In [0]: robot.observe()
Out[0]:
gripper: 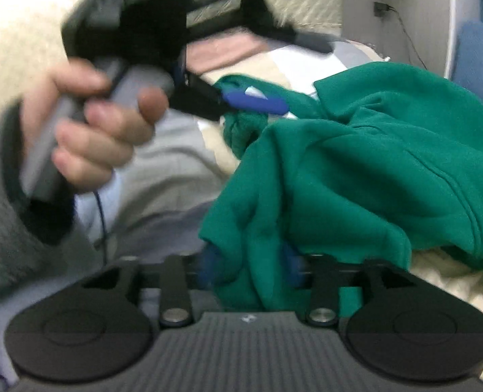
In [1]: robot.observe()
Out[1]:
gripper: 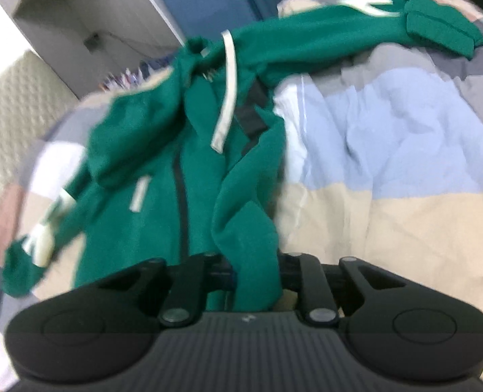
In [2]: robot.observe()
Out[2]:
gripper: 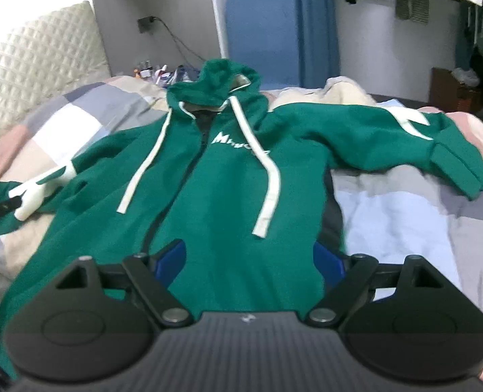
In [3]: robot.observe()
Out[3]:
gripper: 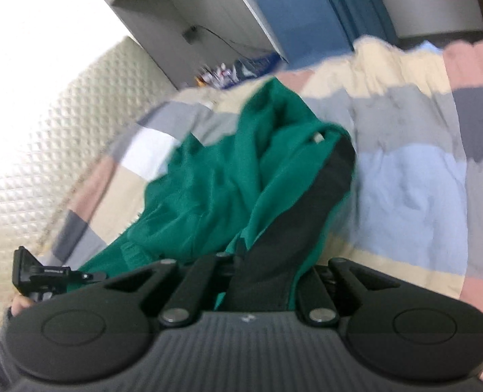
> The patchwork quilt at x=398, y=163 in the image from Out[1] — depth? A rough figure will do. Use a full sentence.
The range from the camera to the patchwork quilt at x=398, y=163 in the image from Out[1] is 20 cm.
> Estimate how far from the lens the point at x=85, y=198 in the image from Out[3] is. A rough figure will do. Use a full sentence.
The depth of the point at x=85, y=198 in the image from Out[3] is 80 cm.
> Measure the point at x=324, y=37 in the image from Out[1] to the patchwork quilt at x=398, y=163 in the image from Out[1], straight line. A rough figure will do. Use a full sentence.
The actual distance between the point at x=324, y=37 in the image from Out[1] and the patchwork quilt at x=398, y=163 in the image from Out[1] is close to 22 cm.
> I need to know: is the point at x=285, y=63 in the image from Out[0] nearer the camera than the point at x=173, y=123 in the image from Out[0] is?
no
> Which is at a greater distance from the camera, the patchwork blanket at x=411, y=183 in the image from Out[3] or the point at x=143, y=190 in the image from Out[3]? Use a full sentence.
Between the patchwork blanket at x=411, y=183 in the image from Out[3] and the point at x=143, y=190 in the image from Out[3], the one lying at greater depth is the point at x=143, y=190 in the image from Out[3].
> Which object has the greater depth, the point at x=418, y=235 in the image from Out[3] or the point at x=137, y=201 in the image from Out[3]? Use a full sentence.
Out of the point at x=418, y=235 in the image from Out[3] and the point at x=137, y=201 in the image from Out[3], the one further from the camera is the point at x=137, y=201 in the image from Out[3].
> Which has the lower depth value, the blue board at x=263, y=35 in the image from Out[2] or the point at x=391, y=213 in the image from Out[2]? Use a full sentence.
Of the blue board at x=263, y=35 in the image from Out[2] and the point at x=391, y=213 in the image from Out[2], the camera is closer to the point at x=391, y=213 in the image from Out[2].
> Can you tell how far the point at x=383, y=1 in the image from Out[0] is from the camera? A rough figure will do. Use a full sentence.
Measured from the camera, the point at x=383, y=1 in the image from Out[0] is 98 cm away.
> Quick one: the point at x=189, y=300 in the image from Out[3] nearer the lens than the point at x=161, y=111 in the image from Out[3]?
yes
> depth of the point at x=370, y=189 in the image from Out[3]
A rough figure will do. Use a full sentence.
The point at x=370, y=189 in the image from Out[3] is at a depth of 33 cm.
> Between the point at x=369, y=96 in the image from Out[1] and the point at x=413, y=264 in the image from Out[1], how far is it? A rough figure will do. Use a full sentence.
The distance of the point at x=413, y=264 in the image from Out[1] from the point at x=369, y=96 in the image from Out[1] is about 20 cm.
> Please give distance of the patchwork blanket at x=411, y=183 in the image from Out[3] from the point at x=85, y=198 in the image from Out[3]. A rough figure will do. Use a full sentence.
A string stretched from the patchwork blanket at x=411, y=183 in the image from Out[3] to the point at x=85, y=198 in the image from Out[3] would measure 95 cm.
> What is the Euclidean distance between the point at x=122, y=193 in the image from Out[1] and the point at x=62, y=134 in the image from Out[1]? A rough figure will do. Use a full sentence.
The direct distance between the point at x=122, y=193 in the image from Out[1] and the point at x=62, y=134 in the image from Out[1] works out to 47 cm.
